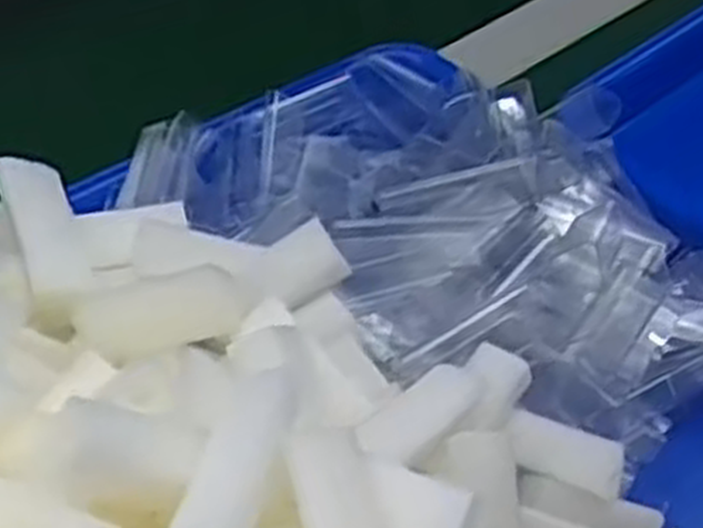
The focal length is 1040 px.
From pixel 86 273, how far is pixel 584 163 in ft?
0.722

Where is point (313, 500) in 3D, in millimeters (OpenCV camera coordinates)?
(-9, 53, 232)

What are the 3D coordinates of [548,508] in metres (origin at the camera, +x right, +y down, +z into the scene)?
(0.060, 0.075, 0.309)

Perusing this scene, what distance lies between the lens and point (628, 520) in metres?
0.317

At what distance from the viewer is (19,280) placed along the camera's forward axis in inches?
12.38

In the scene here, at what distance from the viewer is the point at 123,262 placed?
1.101 ft

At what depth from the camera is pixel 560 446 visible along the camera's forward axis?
316 mm

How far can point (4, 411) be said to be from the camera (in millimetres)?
262

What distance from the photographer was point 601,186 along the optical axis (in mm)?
447

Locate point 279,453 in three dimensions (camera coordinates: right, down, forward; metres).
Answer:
(-0.016, 0.043, 0.235)

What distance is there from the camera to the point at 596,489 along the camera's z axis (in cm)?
30.6

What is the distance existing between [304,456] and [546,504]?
106mm

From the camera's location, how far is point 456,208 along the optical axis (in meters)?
0.410

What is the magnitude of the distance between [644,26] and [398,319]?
38.1cm

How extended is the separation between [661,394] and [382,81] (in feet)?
0.690

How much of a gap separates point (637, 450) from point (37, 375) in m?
0.227

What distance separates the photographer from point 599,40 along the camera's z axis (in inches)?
26.76
